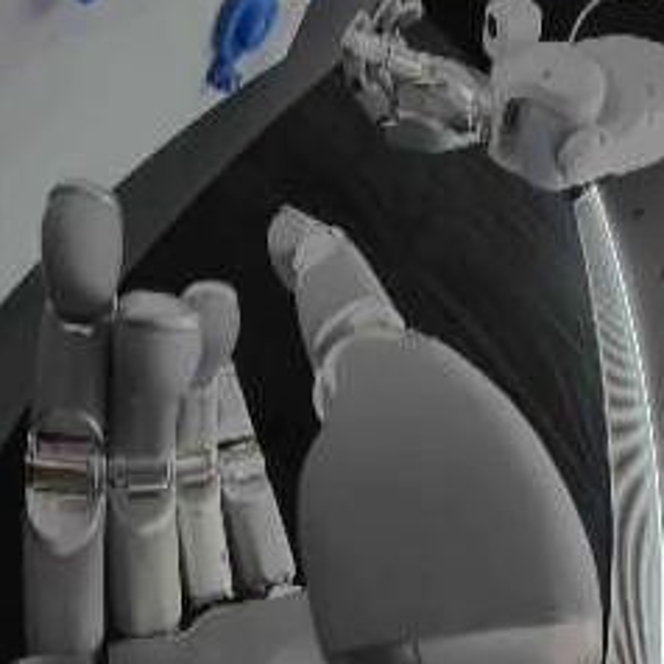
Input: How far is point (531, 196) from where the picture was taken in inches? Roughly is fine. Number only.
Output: 76
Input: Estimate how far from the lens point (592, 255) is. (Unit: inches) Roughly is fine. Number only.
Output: 84
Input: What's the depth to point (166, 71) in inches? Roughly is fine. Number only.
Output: 7
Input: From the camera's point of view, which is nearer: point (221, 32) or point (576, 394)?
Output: point (221, 32)
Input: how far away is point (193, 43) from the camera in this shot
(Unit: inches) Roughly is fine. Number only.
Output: 8
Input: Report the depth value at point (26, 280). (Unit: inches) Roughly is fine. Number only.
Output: 7
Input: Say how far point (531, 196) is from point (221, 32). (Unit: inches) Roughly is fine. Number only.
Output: 85
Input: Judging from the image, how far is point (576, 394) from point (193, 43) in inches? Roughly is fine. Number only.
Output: 61
